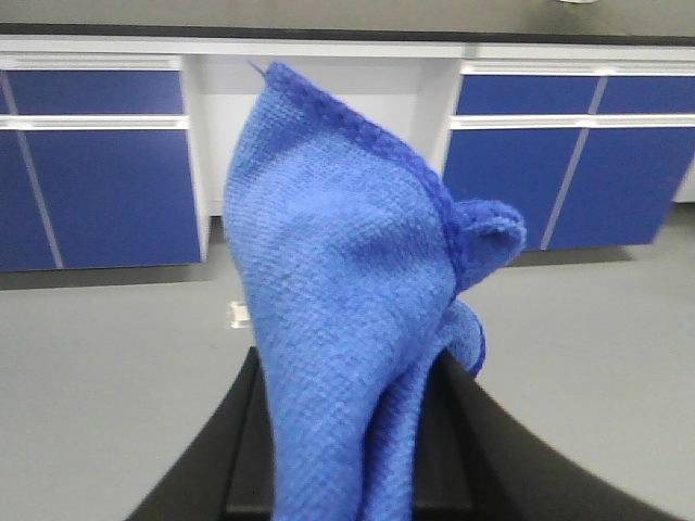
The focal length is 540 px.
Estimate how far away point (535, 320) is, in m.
1.605
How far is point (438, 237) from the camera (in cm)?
10.2
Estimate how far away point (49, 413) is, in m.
1.241
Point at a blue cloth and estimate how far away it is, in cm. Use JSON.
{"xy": [355, 252], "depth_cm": 9.4}
